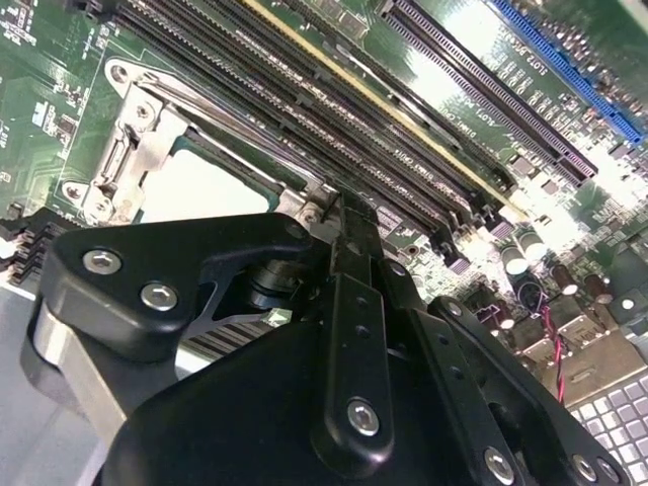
The point at (x=220, y=20) vs the point at (x=605, y=412): is the first one nearer the camera? Return a boolean. Answer: True
What depth would a depth sensor at the camera report for the point at (x=575, y=16)? Answer: About 7.3 cm.
camera to the point at (x=616, y=134) distance pls Answer: About 13.6 cm.
Which object has the greater depth, the point at (x=244, y=383) or the point at (x=623, y=99)? Answer: The point at (x=623, y=99).
what depth is the point at (x=97, y=314) at Answer: About 6.7 cm.
Calculate the distance from the point at (x=97, y=314) to the point at (x=623, y=99). Answer: About 12.7 cm.
